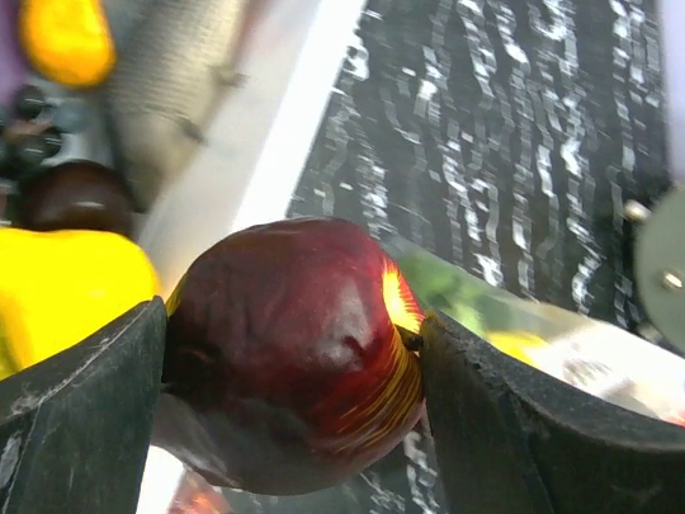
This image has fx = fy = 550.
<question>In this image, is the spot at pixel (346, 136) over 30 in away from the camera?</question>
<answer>no</answer>
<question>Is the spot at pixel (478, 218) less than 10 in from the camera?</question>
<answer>no</answer>
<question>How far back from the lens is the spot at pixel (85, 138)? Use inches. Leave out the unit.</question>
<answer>11.9</answer>
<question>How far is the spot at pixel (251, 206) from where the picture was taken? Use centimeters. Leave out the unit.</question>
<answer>23.4</answer>
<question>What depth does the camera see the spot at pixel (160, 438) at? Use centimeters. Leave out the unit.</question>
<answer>14.2</answer>
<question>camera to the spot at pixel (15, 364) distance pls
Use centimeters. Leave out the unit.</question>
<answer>25.2</answer>
